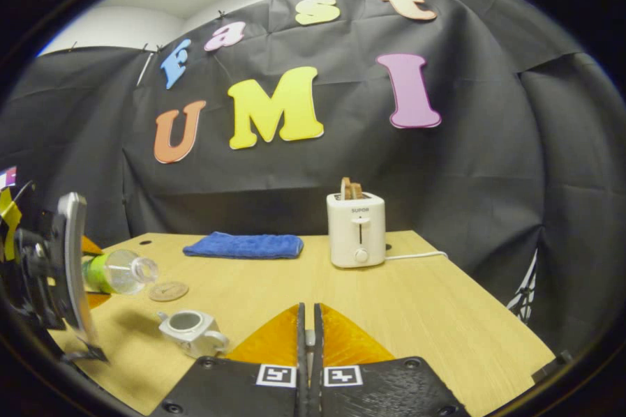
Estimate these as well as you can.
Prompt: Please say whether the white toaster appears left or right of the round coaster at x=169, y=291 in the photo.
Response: right

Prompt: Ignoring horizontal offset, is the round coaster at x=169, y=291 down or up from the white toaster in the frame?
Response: down

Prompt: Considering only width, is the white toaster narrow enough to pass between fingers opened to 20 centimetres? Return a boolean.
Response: true

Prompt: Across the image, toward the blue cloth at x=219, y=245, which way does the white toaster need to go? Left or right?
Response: left

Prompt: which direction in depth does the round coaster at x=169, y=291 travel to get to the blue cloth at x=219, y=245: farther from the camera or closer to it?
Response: farther

